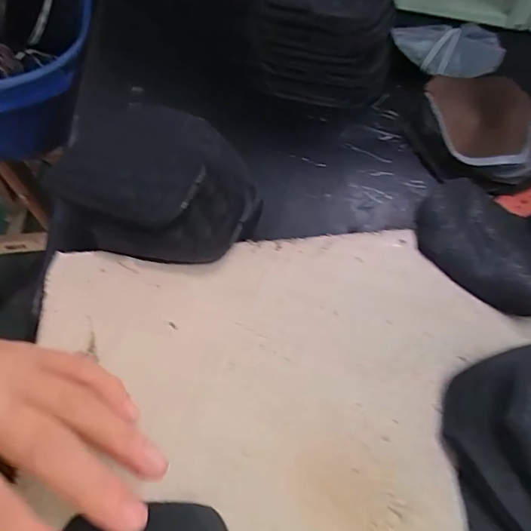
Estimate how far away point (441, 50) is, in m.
0.407
